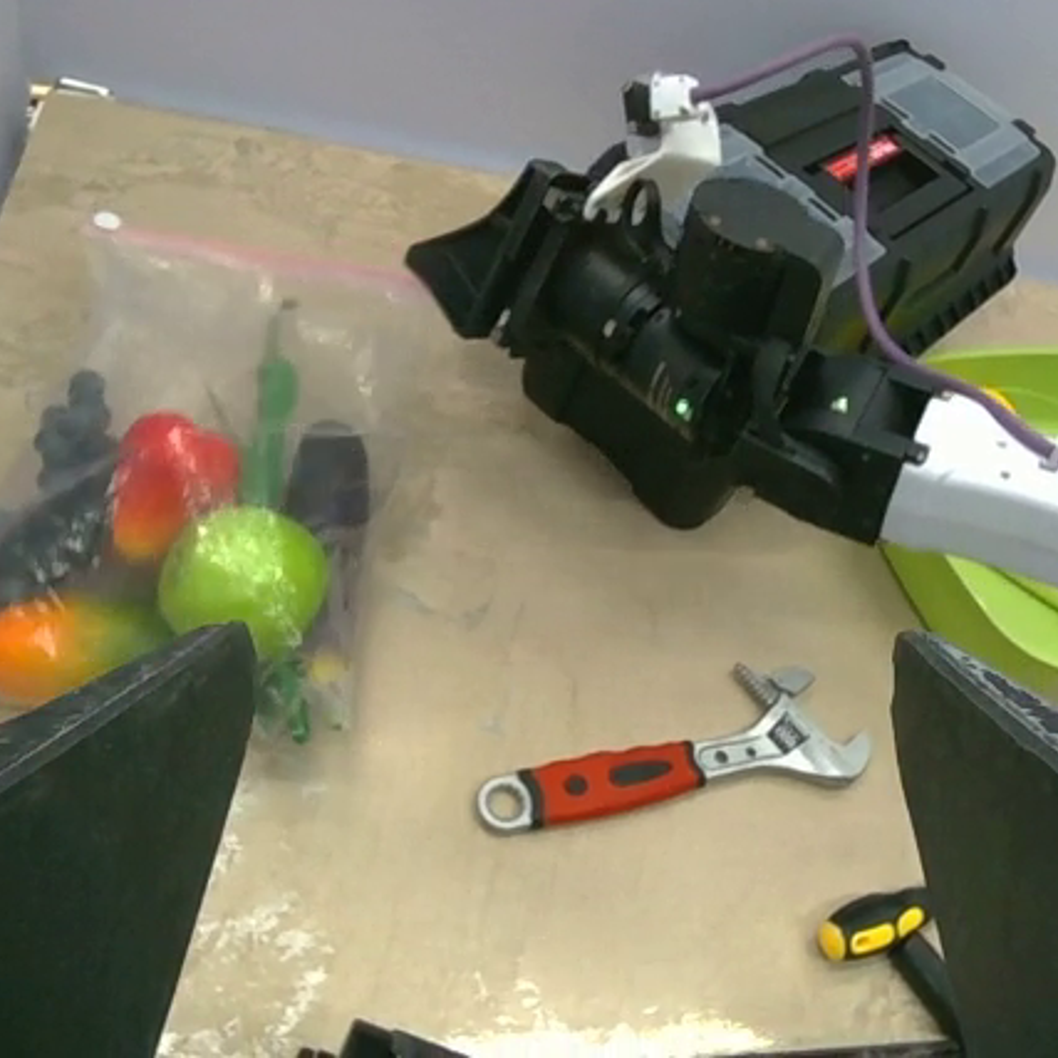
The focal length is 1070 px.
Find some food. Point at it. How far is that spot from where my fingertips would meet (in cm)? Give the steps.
Where the fingertips would meet: pixel (570, 645), depth ≈ 14.8 cm
Food: pixel (241, 573), depth ≈ 52.0 cm
Ahead = object depth - fingertip depth = 52.0 - 14.8 = 37.2 cm
Right of the fingertips ≈ -17.9 cm
Down from the fingertips ≈ 2.7 cm
Straight-line distance = √(ahead² + right² + down²) = √(37.2² + (-17.9)² + 2.7²) = 41.4 cm
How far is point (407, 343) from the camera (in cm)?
78.4
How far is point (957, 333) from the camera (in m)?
1.020
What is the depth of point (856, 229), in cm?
67.8
